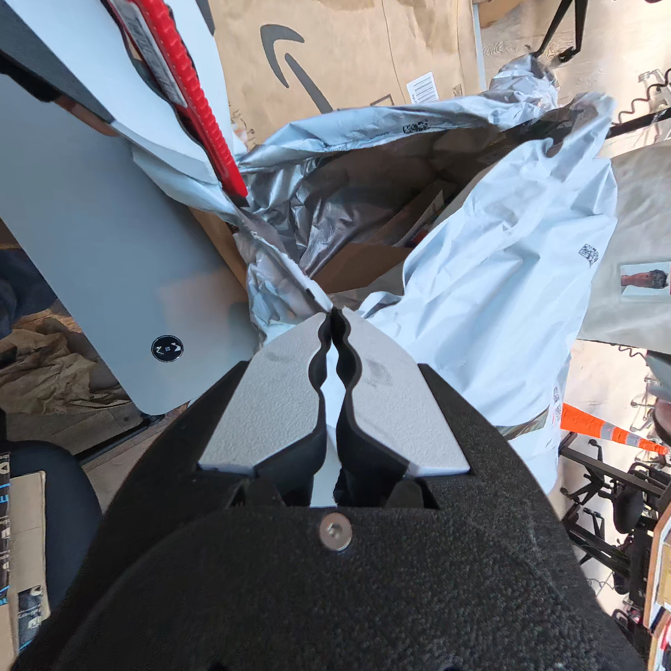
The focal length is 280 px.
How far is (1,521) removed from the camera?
1.484ft

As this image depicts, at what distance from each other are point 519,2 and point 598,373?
292.9 cm

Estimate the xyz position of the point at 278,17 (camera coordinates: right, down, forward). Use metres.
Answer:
(-0.057, -0.319, 0.282)

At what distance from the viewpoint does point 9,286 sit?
55.9 cm

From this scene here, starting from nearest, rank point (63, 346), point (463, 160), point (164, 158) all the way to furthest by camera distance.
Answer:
point (164, 158), point (463, 160), point (63, 346)

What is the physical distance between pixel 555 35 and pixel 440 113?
2.393 meters

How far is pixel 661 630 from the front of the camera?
223.8 centimetres

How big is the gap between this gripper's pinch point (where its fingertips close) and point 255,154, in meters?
0.171

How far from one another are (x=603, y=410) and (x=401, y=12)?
3953 mm

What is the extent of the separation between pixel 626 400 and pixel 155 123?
462.4 cm

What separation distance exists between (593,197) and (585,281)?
0.067 m

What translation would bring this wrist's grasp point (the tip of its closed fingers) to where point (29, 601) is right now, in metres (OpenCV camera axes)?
(-0.546, 0.484, 0.359)

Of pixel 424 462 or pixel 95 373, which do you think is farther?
pixel 95 373

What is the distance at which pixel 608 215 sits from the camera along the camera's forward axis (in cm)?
23.8

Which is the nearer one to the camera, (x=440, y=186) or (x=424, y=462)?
(x=424, y=462)

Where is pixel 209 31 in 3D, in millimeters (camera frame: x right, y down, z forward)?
(-59, -142, 132)

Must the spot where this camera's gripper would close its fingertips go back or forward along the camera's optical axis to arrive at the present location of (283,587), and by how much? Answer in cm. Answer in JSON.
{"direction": "back", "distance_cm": 10.1}

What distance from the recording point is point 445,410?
0.079m

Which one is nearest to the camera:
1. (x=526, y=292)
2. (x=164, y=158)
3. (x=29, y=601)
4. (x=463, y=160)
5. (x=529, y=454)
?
(x=164, y=158)

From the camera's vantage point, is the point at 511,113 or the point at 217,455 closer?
the point at 217,455

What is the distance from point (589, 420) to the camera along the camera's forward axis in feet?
6.411

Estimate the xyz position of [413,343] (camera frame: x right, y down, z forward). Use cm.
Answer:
(5.8, 0.6, 20.8)

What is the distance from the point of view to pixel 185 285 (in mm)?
352

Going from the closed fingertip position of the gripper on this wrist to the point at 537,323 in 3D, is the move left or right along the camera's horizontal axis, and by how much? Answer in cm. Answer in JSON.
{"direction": "right", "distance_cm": 17.1}

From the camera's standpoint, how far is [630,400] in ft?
10.660

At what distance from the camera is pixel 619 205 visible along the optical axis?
15.12 inches

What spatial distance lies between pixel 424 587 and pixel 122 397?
1109 millimetres
